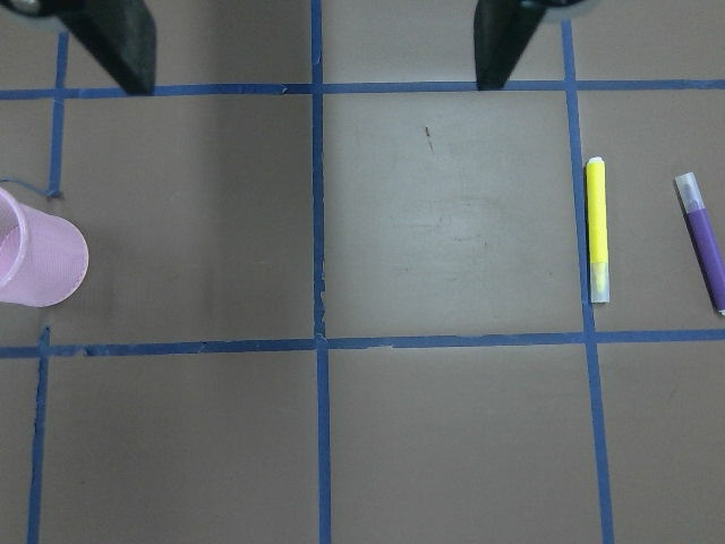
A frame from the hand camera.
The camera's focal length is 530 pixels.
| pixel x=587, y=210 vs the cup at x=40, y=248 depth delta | 9.2 cm. |
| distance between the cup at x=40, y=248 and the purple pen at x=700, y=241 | 55.5 cm. |
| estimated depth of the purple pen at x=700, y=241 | 47.7 cm. |
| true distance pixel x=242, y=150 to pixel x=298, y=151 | 5.1 cm. |
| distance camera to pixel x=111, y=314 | 46.4 cm. |
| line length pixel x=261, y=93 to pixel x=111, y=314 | 24.3 cm. |
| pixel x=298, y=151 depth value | 48.7 cm. |
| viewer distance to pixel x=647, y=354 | 46.8 cm. |
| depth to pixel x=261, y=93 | 49.4 cm. |
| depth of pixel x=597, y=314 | 47.2 cm. |
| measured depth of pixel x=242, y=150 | 48.6 cm. |
